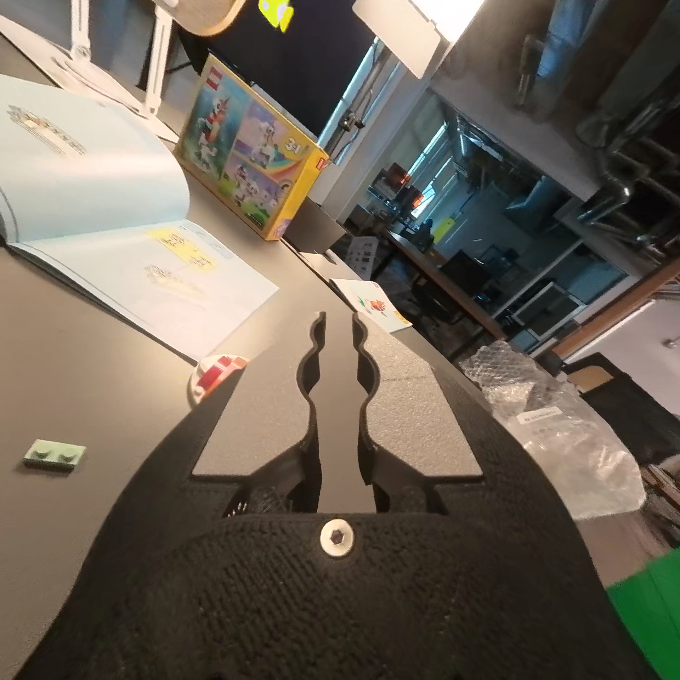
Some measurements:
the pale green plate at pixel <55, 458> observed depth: 113mm
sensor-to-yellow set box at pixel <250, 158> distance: 391mm
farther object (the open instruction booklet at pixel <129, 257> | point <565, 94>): point <565, 94>
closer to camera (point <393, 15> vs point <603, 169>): point <393, 15>
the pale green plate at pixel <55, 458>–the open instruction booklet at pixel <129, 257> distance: 160mm
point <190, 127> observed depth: 407mm
